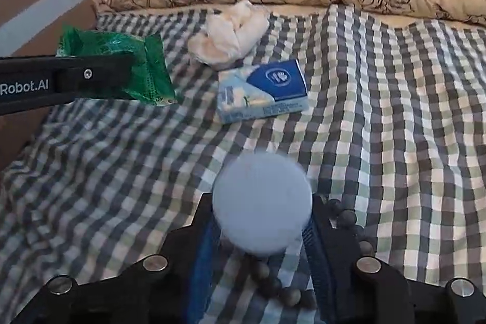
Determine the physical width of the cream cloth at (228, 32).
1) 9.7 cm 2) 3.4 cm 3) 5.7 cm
3) 5.7 cm
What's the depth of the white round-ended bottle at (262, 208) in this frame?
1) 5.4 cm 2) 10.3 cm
2) 10.3 cm
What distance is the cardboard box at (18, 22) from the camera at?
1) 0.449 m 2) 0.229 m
2) 0.229 m
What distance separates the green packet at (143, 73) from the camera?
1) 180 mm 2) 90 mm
1) 180 mm
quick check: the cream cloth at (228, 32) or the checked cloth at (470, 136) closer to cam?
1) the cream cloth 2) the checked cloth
2) the checked cloth
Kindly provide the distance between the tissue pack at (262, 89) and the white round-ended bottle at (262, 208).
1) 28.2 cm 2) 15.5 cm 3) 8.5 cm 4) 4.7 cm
2) 15.5 cm
